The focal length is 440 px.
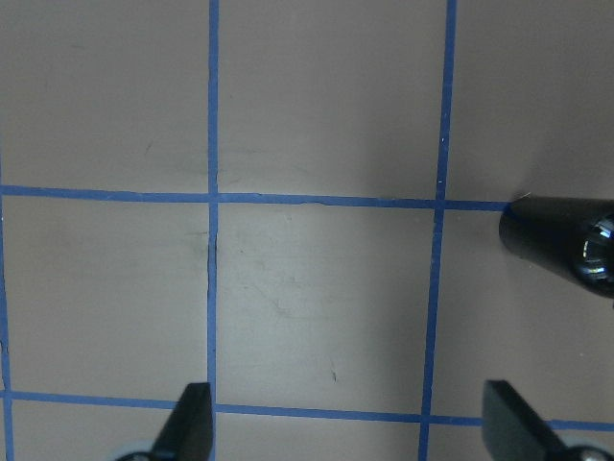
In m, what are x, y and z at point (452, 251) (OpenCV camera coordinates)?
(0.151, 0.023, 0.474)

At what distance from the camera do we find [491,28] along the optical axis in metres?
0.45

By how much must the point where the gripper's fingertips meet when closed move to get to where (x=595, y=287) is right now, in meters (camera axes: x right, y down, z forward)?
(0.192, -0.017, 0.156)

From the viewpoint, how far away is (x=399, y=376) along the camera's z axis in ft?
1.61

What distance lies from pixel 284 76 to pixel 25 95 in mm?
281

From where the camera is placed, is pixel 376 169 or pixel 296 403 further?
pixel 296 403

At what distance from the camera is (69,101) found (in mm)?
475

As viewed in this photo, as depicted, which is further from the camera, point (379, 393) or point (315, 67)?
point (379, 393)

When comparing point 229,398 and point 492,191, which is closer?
point 492,191

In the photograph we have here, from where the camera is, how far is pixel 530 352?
48.3 cm

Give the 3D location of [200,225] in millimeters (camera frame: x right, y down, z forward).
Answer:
(-120, -5, 483)

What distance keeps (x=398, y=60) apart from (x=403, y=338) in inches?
11.63

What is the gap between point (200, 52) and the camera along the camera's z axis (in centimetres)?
46.3

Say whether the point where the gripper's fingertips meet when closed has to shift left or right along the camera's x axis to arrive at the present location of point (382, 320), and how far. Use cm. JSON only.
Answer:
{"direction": "right", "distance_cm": 6.6}

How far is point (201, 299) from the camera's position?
49.3cm

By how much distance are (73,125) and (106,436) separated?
35.6 centimetres

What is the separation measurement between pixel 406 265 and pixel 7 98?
1.534 ft

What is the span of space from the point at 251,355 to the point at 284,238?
0.452 ft

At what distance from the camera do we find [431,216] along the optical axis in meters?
0.47

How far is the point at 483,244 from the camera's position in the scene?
472 mm

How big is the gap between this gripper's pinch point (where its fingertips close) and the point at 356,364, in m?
0.35

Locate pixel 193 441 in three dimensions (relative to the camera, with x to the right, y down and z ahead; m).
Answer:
(-0.033, 0.060, 0.125)

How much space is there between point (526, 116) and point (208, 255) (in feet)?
1.20

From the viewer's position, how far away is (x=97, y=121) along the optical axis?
1.561 ft

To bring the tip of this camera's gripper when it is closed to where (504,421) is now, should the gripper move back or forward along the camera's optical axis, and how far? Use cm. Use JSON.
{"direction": "back", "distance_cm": 3.2}
